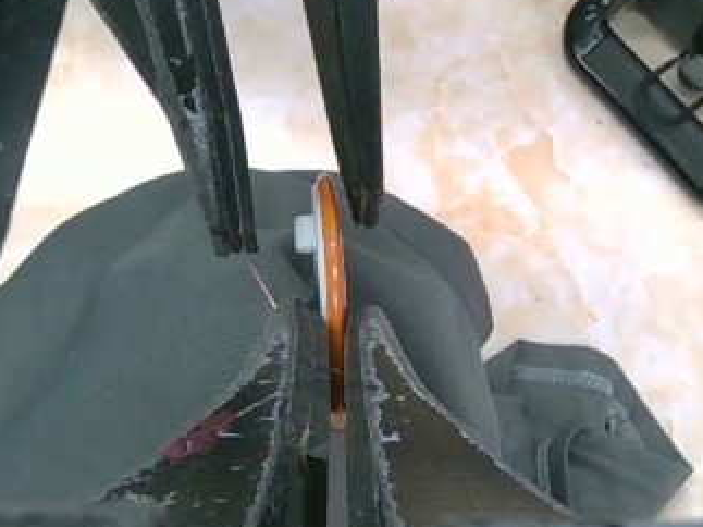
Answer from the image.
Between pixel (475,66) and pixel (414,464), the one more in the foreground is pixel (414,464).
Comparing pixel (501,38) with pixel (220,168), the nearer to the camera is pixel (220,168).
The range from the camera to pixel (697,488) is 0.419 m.
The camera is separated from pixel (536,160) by 0.468 m.
